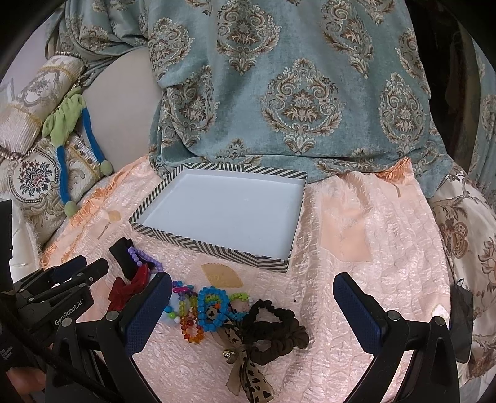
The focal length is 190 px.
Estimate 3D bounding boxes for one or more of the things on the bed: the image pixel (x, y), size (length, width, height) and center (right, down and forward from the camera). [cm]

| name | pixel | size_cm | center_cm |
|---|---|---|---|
| black scrunchie | [287, 334] | [7.4, 7.2, 3.0] | [2.8, 15.1, 18.8] |
| orange beaded bracelet | [188, 319] | [6.3, 2.8, 3.0] | [-7.5, 15.1, 20.6] |

